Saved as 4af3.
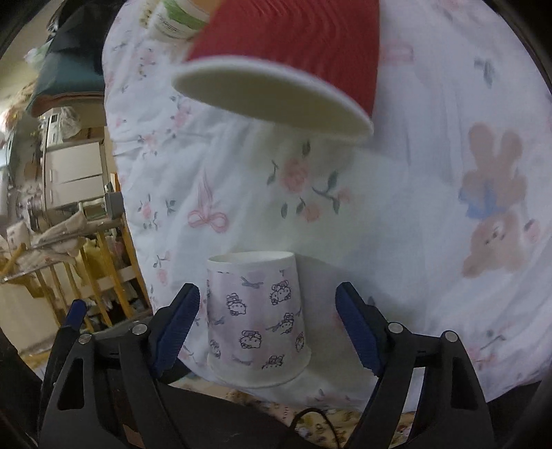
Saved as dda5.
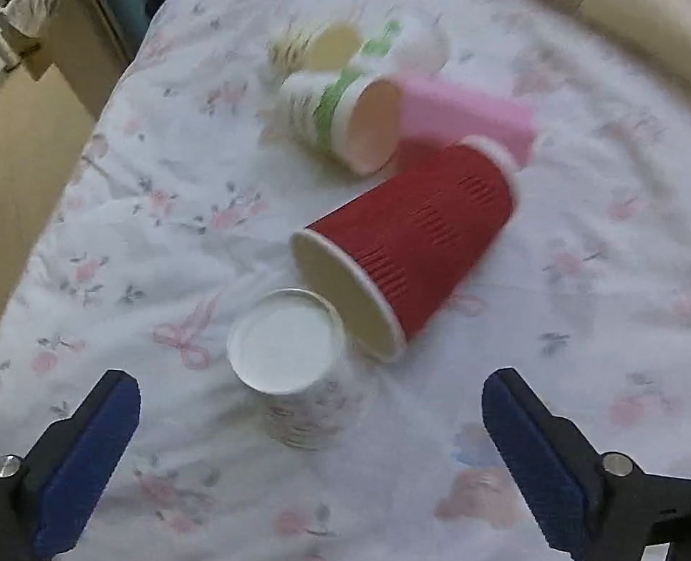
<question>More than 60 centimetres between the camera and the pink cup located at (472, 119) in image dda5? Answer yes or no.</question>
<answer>no</answer>
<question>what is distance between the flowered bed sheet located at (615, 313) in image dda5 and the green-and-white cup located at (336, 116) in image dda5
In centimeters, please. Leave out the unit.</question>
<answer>22.2</answer>
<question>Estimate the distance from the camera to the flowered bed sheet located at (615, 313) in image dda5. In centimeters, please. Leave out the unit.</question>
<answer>24.0</answer>
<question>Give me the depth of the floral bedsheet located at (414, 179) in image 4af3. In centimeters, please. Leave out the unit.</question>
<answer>8.5</answer>
